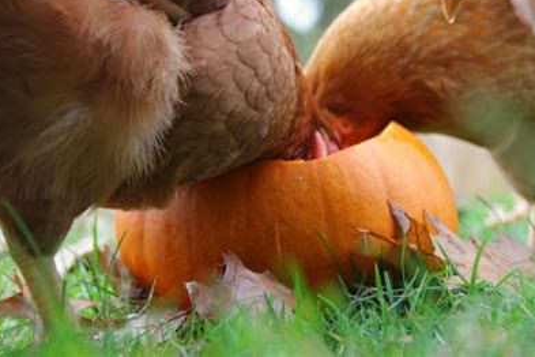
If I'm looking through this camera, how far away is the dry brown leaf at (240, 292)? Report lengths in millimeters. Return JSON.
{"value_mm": 768}
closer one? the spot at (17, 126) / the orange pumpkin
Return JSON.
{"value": "spot at (17, 126)"}
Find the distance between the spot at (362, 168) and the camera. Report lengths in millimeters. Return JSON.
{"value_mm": 845}
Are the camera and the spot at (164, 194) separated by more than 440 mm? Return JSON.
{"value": true}
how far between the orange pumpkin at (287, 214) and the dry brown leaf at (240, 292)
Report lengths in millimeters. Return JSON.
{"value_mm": 80}
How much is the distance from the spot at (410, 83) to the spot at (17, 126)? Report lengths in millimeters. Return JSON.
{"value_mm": 372}
